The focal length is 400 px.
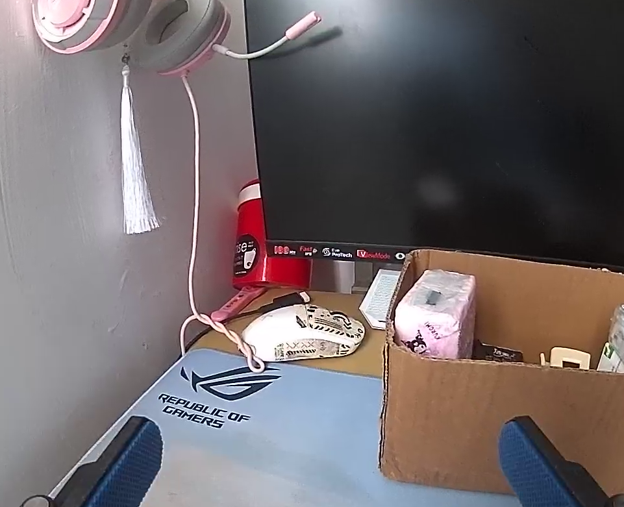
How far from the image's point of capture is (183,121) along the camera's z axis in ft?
1.345

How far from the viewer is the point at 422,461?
0.202 meters

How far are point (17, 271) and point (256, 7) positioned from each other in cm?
27.6

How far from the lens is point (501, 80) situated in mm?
262

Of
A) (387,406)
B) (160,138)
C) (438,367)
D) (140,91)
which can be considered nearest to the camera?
(438,367)

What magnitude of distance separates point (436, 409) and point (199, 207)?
14.18 inches

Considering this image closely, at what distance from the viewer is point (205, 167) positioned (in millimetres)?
460

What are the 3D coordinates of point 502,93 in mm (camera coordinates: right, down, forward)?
(142, -127, 266)

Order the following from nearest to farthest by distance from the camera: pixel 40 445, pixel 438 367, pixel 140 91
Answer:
pixel 438 367, pixel 40 445, pixel 140 91

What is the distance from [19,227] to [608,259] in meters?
0.483

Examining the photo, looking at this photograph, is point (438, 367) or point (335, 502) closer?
point (438, 367)

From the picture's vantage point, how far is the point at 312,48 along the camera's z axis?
29.1 cm

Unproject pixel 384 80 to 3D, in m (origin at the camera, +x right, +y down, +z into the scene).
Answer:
(0.054, -0.136, 0.288)

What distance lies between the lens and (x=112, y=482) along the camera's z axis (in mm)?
70

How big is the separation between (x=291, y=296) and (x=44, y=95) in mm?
349

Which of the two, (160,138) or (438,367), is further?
(160,138)

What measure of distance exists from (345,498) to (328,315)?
18.6 cm

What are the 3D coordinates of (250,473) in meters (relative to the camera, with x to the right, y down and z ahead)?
(-0.043, 0.146, 0.237)

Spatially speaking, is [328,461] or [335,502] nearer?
[335,502]

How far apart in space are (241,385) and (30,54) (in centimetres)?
32.9

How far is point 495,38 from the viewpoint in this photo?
0.250m

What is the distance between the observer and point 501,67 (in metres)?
0.258

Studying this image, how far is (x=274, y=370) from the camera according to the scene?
13.80 inches
